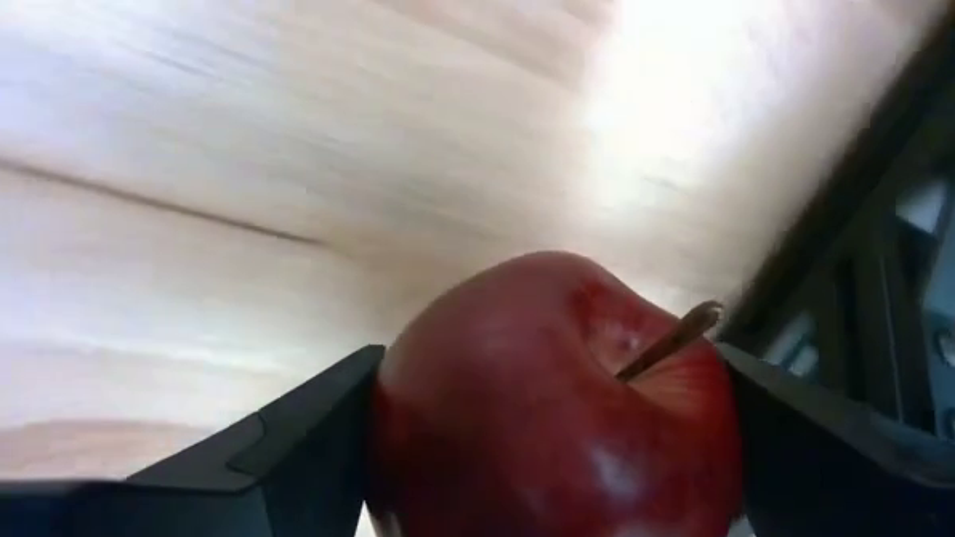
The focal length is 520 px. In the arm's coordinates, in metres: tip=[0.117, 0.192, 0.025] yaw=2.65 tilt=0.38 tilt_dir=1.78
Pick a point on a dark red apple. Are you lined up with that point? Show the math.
Dark red apple: at (550, 399)
Spot straight below the gripper: (515, 274)
Offset right in the image ~ -0.011 m, after correcting for the viewing angle (in raw pixels, the point is right of the landing spot)
Offset up in the image ~ 0.025 m, after correcting for the viewing angle (in raw pixels, the point is below the landing spot)
Image right, in the arm's axes = (cos(yaw), sin(yaw)) = (cos(2.65), sin(2.65)) = (-0.882, 0.472)
Image up, in the arm's axes = (-sin(yaw), cos(yaw)) = (-0.472, -0.882)
Move = offset right * image right + offset up * image up = -0.011 * (-0.882, 0.472) + 0.025 * (-0.472, -0.882) = (-0.002, -0.027) m
New position = tip + move = (0.117, 0.192) + (-0.002, -0.027) = (0.115, 0.165) m
Distance to move = sqrt((-0.002)**2 + (-0.027)**2) = 0.027 m
Lined up (within 0.02 m)? 0.027 >= 0.02, so no
